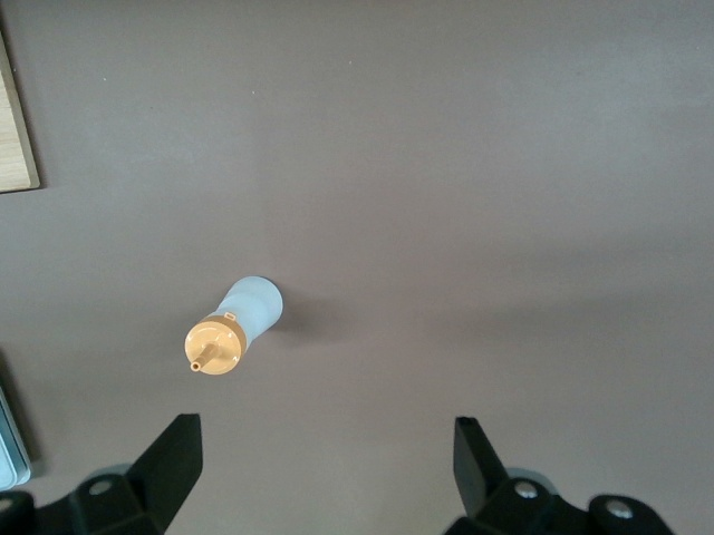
How much more distant than point (393, 109) is point (223, 405) in inches? Roughly is fine. Answer: About 3 in further away.
Compute the depth of point (174, 411) in camera coordinates. Measure in inches. Roughly is fine. Answer: About 23 in.
How far is point (594, 370) from where the picture was taken in inches? Roughly is fine. Answer: Somewhere near 22 in.
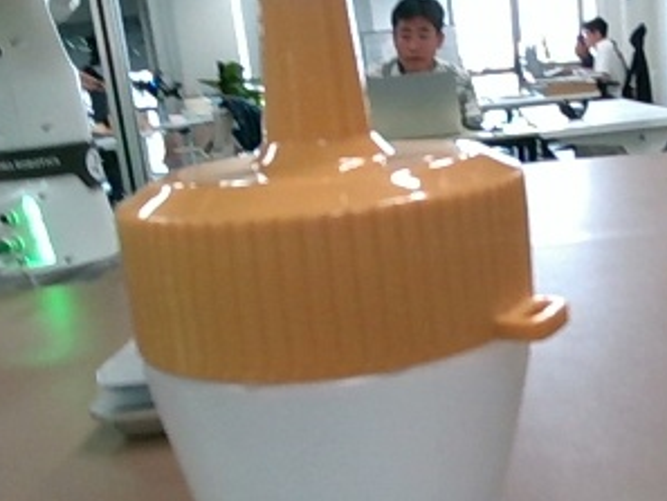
How much more distant than point (364, 239) is point (654, 212) in inches? Roughly is fine. Answer: About 37 in further away.
Compute the depth of point (3, 481) in camera coordinates. Measure in inches. Roughly is fine. Answer: About 19 in.
How far is point (218, 171) from where the picture was taken in inches? Roughly is fine. Answer: Somewhere near 4 in.
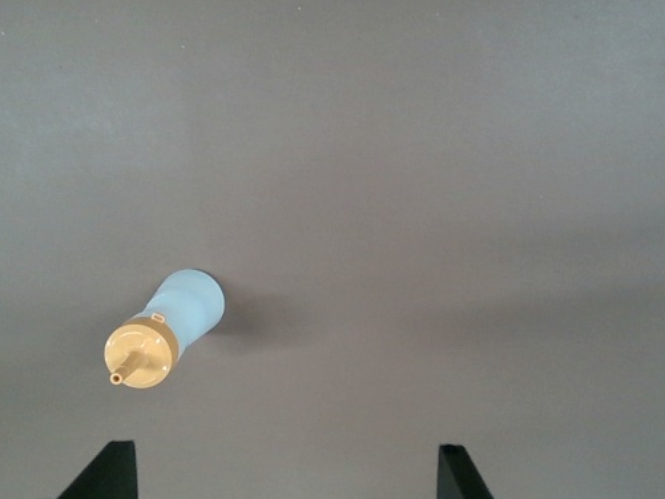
Compute the depth of point (271, 224) in camera coordinates. Measure in inches. Roughly is fine. Answer: About 21 in.
How far is point (450, 242) from where the picture was taken in inches? Roughly is fine. Answer: Somewhere near 21 in.
